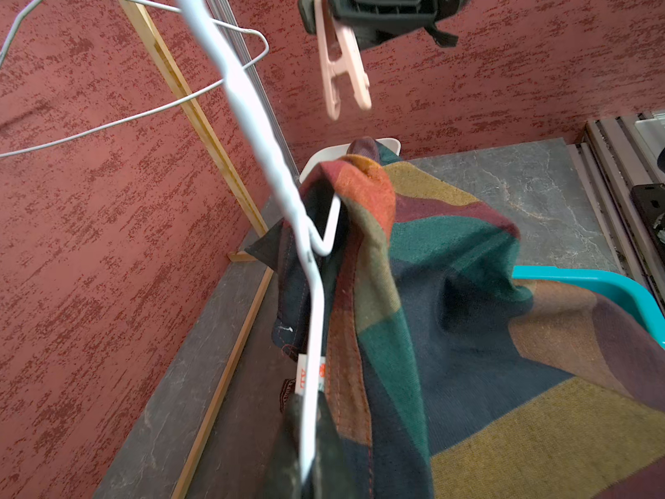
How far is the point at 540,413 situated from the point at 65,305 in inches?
21.86

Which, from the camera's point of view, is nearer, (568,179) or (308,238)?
(308,238)

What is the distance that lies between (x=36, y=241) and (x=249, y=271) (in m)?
0.371

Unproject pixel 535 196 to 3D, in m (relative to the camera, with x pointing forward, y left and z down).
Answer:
(0.551, -0.366, -0.090)

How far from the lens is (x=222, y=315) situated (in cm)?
57.8

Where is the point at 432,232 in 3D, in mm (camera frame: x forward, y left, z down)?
(178, -59, -10)

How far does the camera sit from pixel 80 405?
15.85 inches

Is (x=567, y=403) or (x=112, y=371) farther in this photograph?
(x=112, y=371)

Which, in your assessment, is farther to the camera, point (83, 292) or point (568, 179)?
point (568, 179)

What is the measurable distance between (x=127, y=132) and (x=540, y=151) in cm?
80.6

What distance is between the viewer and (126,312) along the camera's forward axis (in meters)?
0.463

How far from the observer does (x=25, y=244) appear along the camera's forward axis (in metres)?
0.339

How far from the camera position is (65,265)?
380 millimetres

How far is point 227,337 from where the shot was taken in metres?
0.536

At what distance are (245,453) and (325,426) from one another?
0.408 meters

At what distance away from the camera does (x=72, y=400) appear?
39.3cm

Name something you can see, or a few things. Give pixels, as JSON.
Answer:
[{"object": "white wire hanger", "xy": [277, 173]}, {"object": "pale pink clothespin", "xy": [340, 68]}, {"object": "cloth", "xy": [450, 302]}]

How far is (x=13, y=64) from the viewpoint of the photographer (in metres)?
0.324
